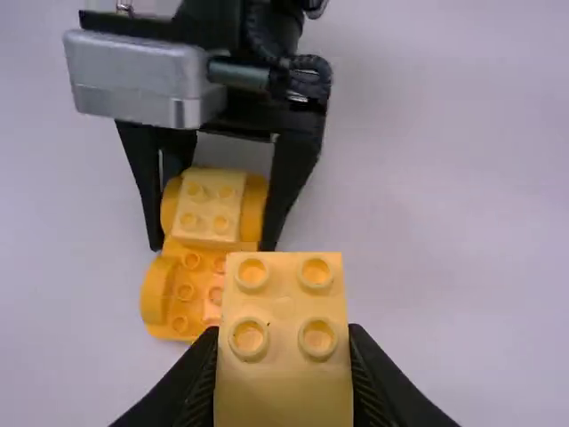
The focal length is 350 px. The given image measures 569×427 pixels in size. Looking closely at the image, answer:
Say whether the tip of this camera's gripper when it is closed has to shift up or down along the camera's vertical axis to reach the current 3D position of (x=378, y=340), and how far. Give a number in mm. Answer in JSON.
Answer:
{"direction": "down", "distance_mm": 38}

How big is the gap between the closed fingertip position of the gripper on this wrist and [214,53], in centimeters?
9.1

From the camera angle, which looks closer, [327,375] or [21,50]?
[327,375]

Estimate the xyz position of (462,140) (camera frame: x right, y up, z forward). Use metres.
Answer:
(0.141, 0.062, 0.277)

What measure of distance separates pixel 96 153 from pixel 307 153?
0.151 m

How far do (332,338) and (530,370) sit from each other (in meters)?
0.199

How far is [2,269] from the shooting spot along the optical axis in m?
0.193

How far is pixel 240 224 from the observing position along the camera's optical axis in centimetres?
18.0

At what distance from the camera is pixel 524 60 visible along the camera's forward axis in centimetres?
32.7

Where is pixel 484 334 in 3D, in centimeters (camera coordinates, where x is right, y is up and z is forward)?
(12.5, -7.3, 21.6)

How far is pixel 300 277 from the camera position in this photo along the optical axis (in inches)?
3.61

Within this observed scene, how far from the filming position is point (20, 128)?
22.9 centimetres

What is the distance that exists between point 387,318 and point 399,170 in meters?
0.108

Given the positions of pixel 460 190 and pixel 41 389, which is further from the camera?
pixel 460 190

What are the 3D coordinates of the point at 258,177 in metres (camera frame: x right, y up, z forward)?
(-0.015, 0.022, 0.193)

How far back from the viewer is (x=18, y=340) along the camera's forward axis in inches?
7.10

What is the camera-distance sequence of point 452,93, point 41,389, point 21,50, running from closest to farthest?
point 41,389, point 21,50, point 452,93

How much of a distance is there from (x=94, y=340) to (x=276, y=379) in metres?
0.147

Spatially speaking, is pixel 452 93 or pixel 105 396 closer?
pixel 105 396

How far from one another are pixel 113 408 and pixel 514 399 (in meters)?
0.224

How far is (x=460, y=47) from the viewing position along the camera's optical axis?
1.054ft

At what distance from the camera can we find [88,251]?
0.203 m

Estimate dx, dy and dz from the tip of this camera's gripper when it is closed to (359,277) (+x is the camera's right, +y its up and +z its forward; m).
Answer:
(0.046, -0.003, 0.125)

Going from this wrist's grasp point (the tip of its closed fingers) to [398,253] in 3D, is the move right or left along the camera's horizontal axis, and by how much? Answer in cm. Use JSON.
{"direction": "right", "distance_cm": 7.4}

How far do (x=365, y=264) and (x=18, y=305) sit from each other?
0.658ft

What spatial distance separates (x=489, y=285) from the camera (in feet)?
0.755

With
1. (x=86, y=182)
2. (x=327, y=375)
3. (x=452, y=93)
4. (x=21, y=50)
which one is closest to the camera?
(x=327, y=375)
